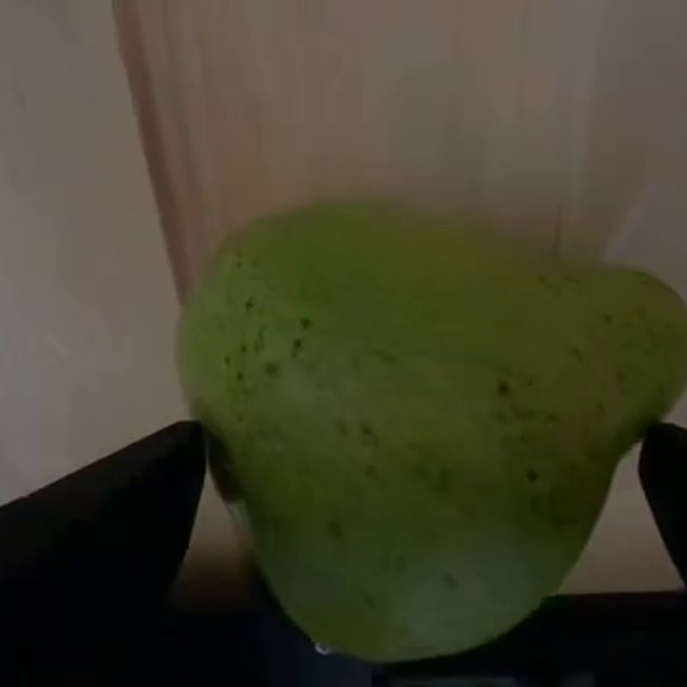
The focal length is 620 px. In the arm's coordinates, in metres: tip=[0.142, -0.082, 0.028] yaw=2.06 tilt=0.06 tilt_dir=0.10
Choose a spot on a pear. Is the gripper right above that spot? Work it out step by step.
Pear: pixel (418, 420)
Spot straight below the gripper: (433, 457)
Offset right in the picture ≈ -0.004 m
Offset up in the picture ≈ 0.019 m
Picture right, in the arm's axes = (cos(yaw), sin(yaw)) = (cos(2.06), sin(2.06)) = (-0.470, 0.883)
Picture up, in the arm's axes = (-sin(yaw), cos(yaw)) = (-0.883, -0.470)
Move = offset right × picture right + offset up × picture up = -0.004 × (-0.470, 0.883) + 0.019 × (-0.883, -0.470) = (-0.015, -0.012) m
New position = tip + move = (0.142, -0.082) + (-0.015, -0.012) = (0.127, -0.094) m
Length of the move = √((-0.015)² + (-0.012)²) = 0.019 m
Lined up (within 0.02 m)? 0.019 < 0.02, so yes
